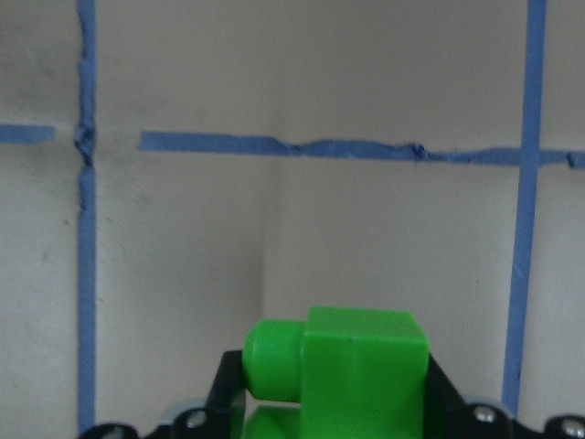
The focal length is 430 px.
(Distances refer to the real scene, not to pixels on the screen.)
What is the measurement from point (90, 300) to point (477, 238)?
0.717 feet

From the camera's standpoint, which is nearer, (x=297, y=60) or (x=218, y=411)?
(x=218, y=411)

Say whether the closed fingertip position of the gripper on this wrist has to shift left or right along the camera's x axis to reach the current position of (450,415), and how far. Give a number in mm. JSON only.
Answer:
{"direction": "right", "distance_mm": 30}

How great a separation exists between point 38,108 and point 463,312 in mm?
260

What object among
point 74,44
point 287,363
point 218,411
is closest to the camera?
point 218,411

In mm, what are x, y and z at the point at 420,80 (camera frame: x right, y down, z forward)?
(68, -76, 230)

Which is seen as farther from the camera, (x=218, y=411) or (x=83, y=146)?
(x=83, y=146)

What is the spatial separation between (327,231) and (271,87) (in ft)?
0.276

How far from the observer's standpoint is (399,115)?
0.232 m

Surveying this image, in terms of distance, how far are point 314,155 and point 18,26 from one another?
173mm

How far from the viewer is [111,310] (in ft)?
0.781

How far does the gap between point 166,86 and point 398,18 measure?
0.129 metres

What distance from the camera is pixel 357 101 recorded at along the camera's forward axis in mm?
231

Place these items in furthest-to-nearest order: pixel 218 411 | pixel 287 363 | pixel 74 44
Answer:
pixel 74 44, pixel 287 363, pixel 218 411

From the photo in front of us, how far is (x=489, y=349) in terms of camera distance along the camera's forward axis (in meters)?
0.242

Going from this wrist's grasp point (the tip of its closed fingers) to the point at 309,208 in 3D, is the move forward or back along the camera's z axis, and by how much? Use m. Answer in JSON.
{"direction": "forward", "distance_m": 0.075}

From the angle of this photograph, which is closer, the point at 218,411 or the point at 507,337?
the point at 218,411

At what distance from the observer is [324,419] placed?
0.133 metres

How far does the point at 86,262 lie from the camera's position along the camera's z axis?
0.236m

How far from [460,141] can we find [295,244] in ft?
0.350

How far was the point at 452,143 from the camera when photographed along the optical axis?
23.3 centimetres

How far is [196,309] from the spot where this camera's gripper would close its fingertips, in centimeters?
10.3

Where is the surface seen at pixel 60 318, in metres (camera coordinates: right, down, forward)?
(-0.131, 0.056, 0.239)

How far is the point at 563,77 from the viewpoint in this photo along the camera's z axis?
0.760 feet

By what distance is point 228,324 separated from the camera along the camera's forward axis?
0.785 ft

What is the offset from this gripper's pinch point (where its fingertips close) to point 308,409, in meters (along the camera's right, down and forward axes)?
(-0.007, 0.002, -0.026)

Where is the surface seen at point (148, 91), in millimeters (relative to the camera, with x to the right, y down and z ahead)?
(-79, -69, 229)
